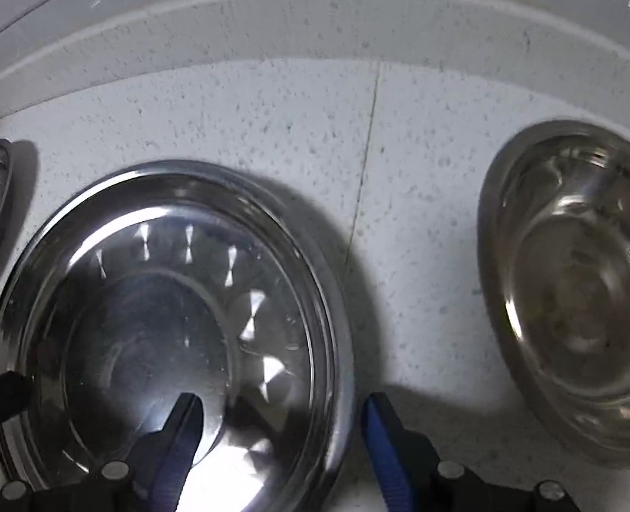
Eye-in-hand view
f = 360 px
distance from camera to the surface at (177,425)	8.9 centimeters.
true distance the surface at (194,21) to the surface at (317,499)	23.8 centimeters.
the surface at (225,455) distance from the surface at (177,425)	4.5 centimeters.
the surface at (314,308) → the surface at (505,65) length	16.0 centimeters.
closer to viewer the surface at (317,499) vs the surface at (505,65)	The surface at (317,499).
the surface at (118,331)-the surface at (194,21) closer to camera	The surface at (118,331).
lens-to-surface at (225,455) distance	12.2 centimeters.
camera-to-surface at (314,308) distance	12.8 centimeters.
